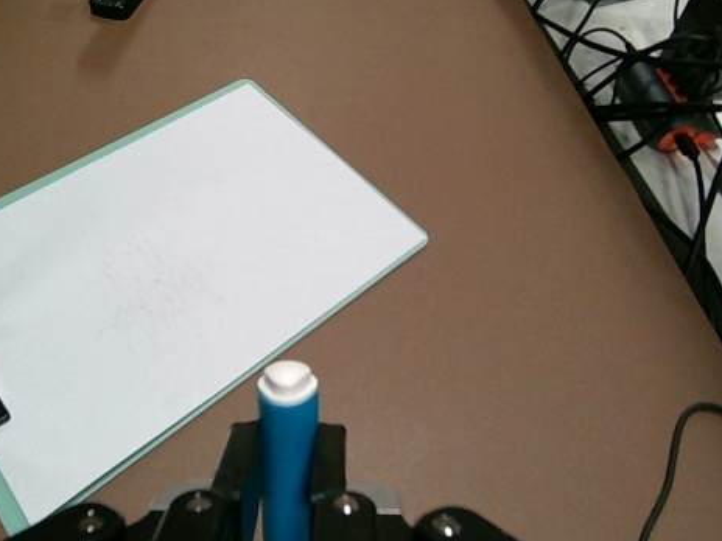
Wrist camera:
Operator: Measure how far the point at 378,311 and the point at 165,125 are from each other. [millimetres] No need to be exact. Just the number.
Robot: 231
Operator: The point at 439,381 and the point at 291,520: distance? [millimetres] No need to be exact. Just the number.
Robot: 226
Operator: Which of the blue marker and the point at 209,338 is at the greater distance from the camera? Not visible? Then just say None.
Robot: point at 209,338
